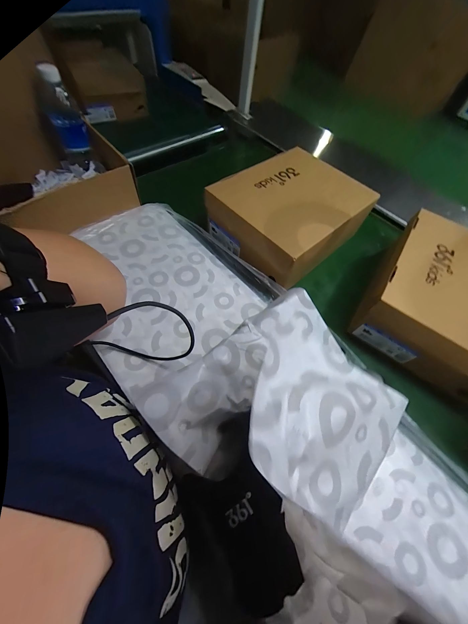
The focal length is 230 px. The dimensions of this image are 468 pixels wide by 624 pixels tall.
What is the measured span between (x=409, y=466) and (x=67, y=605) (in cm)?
39.2

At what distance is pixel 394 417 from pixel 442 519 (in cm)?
17.8

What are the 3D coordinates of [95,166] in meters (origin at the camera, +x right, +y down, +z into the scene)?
(-0.285, -0.299, 0.475)

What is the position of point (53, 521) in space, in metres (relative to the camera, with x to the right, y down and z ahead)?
(-0.113, 0.130, 0.143)

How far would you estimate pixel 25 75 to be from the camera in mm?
347

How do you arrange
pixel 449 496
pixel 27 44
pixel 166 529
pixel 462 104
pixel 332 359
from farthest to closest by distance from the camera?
1. pixel 462 104
2. pixel 27 44
3. pixel 449 496
4. pixel 332 359
5. pixel 166 529

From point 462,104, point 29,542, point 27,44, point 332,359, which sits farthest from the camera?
point 462,104

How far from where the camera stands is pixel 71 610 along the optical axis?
0.420ft

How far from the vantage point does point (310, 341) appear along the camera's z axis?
0.832 ft

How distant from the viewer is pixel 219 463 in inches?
11.71

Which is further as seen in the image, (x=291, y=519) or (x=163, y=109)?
(x=163, y=109)

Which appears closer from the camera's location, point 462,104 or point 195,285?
point 195,285

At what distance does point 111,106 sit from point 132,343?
2.157 ft

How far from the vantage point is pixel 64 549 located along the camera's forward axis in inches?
5.54

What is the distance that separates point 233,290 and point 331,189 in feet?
1.023

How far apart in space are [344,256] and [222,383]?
483 millimetres

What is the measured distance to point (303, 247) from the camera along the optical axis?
0.415 metres

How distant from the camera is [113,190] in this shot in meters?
0.415

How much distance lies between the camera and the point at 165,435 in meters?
0.226

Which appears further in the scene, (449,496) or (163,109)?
(163,109)

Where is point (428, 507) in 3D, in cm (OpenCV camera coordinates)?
(24.6, 24.8, 29.4)

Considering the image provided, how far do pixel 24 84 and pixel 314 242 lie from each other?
1.731 ft

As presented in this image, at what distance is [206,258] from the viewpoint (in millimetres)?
463
